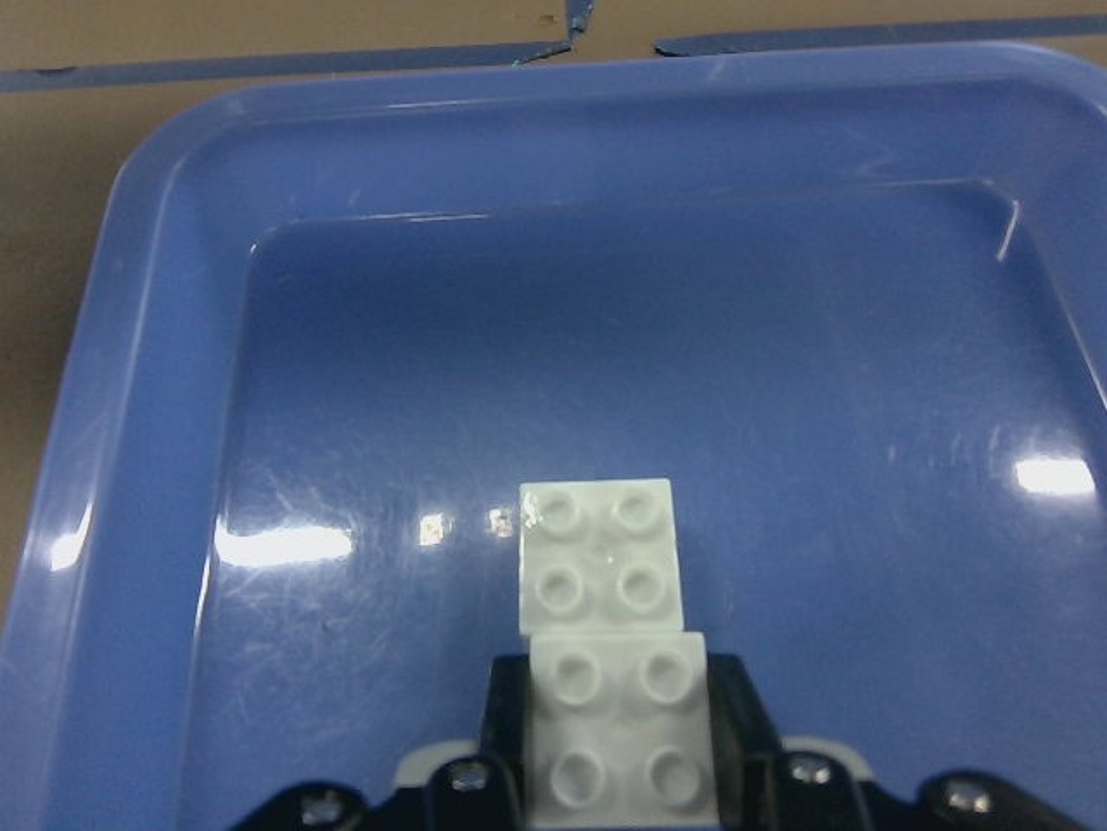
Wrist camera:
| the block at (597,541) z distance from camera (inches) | 6.3 |
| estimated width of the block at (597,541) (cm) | 3.1 |
